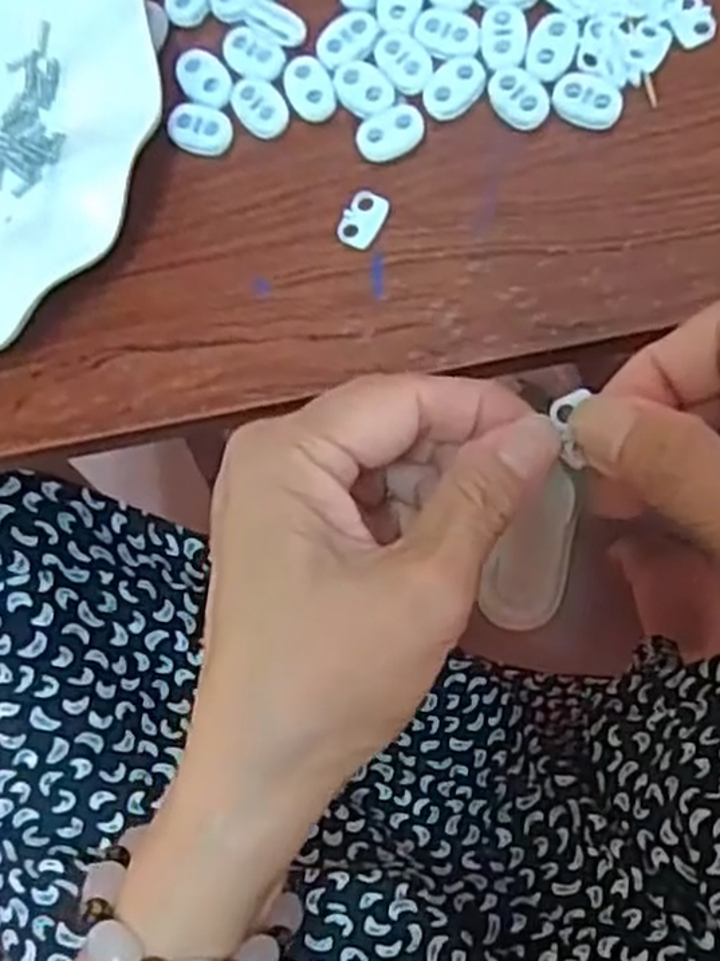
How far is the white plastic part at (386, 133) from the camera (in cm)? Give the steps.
Edge pixels: (357, 149), (423, 118)
Actual size ≈ 2.4 cm
Size in pixels = √((423 - 357)² + (149 - 118)²) = 73 px
Focal length ≈ 960 px
Depth = focal length × actual size / size in pixels = 960 × 2.4 / 73 = 31.6 cm
